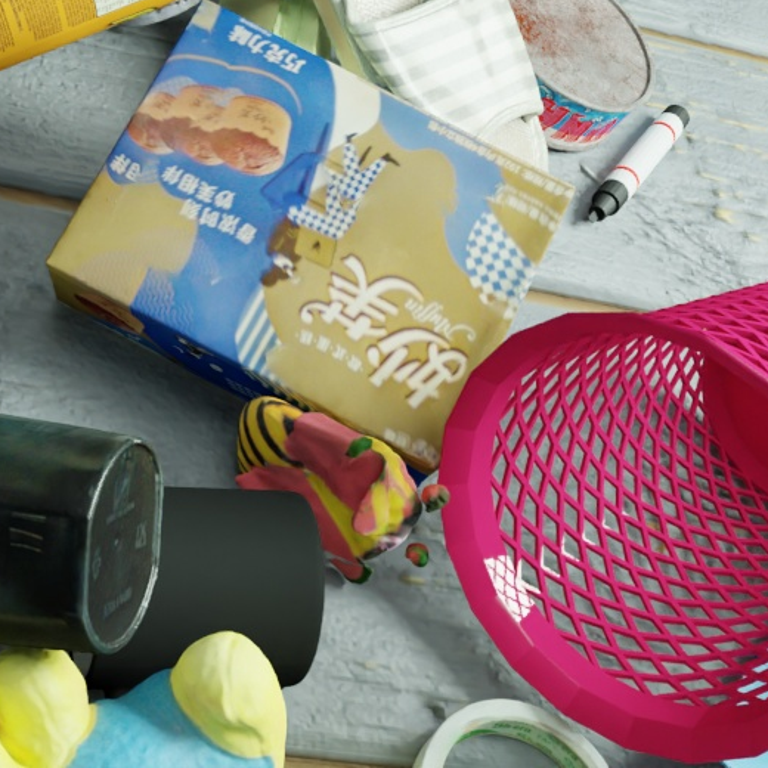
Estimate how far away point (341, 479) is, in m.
0.57
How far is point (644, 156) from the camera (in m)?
0.85
